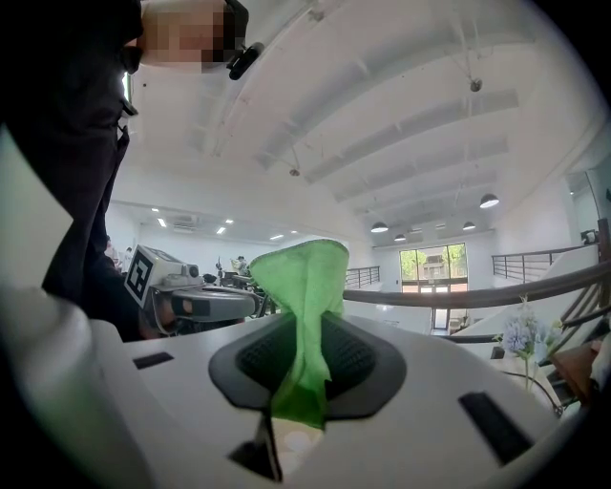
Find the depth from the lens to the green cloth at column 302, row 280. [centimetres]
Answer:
Looks like 10.8 cm.
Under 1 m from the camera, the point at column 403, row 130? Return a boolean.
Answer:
false
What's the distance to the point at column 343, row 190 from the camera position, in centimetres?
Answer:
420.7 cm or so.
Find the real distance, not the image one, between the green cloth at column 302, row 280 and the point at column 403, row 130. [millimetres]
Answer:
Looks like 3602 mm.
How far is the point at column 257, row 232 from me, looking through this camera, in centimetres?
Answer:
Somewhere near 462.4 cm.
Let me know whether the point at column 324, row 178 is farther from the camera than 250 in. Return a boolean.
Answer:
false
